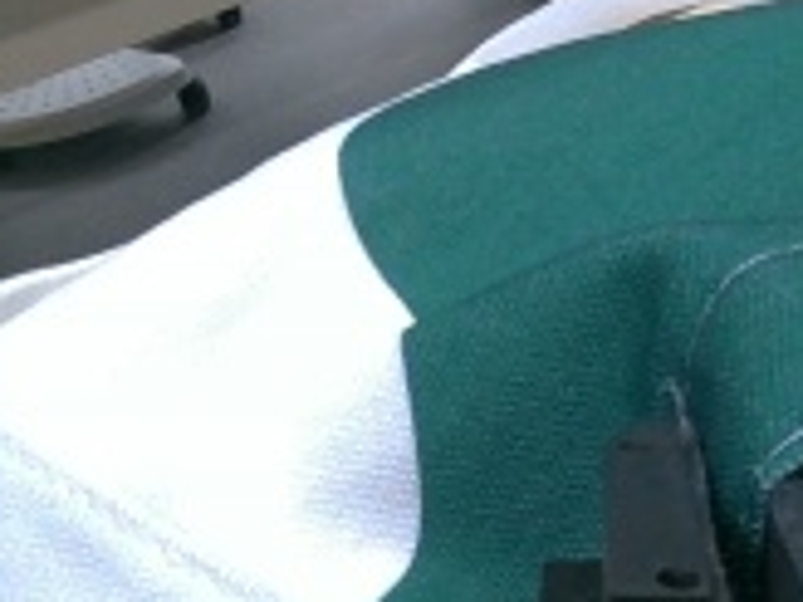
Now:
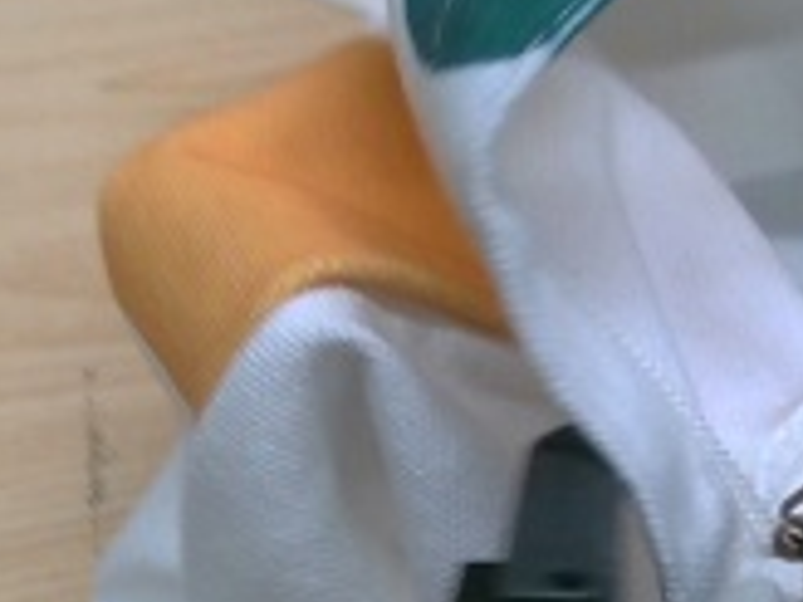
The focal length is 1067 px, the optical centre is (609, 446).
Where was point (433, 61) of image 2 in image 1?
moved
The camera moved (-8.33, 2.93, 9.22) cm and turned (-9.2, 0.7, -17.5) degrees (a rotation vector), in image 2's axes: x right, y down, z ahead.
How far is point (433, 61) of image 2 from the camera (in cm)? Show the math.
In image 1: it moved, so can't triangulate
Depth ≈ 9.2 cm
